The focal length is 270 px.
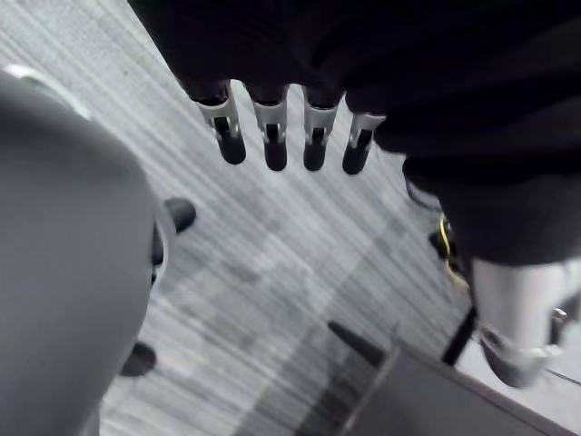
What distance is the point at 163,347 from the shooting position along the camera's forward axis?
0.561 metres

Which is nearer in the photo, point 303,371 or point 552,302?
point 552,302

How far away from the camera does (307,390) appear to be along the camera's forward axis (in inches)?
27.64

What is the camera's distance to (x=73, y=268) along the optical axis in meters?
0.160

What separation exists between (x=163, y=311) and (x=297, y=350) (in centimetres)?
32.9

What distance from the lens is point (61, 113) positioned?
0.594 ft

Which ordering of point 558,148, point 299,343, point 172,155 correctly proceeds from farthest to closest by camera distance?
point 299,343 > point 172,155 > point 558,148

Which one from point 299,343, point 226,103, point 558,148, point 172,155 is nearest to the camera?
point 558,148

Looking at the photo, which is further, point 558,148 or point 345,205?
point 345,205

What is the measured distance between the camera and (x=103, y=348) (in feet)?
0.589

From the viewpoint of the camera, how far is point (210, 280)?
0.595m

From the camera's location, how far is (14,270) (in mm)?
132

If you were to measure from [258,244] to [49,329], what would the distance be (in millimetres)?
496

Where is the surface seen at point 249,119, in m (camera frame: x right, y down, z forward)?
(-0.113, -0.242, 0.621)

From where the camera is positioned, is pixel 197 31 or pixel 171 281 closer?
pixel 197 31

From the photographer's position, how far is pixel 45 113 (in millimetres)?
167

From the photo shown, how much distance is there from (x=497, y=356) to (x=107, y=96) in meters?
0.664

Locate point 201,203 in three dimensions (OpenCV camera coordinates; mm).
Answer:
(-208, -50, 582)

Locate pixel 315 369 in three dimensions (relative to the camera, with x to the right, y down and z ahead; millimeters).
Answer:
(42, 369, 710)

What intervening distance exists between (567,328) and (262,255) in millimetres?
534

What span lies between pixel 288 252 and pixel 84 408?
511 mm

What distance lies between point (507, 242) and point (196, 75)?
0.109m

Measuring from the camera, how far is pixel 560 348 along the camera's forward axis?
0.550 ft
